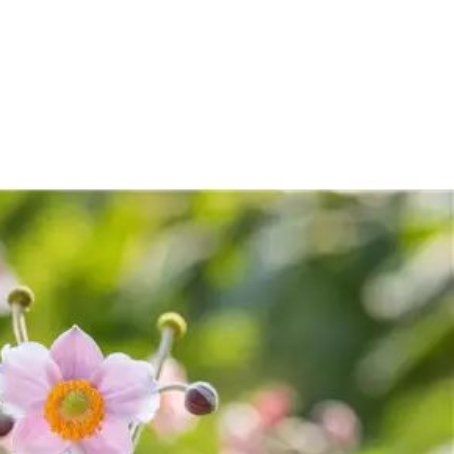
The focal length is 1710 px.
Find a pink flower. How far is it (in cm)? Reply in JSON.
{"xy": [74, 401], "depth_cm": 54.3}
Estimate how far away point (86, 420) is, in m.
0.54
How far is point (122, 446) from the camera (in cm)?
53.8
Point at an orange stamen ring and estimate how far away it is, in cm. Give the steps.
Pixel: (74, 410)
Opposite edges: (46, 406), (102, 414)
Size in pixels = √((102 - 46)² + (414 - 406)²) = 57 px
True size ≈ 1.8 cm
Distance from the camera = focal length · true size / size in pixels = 1710 · 1.8 / 57 = 54.0 cm
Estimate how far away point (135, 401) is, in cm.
54.1
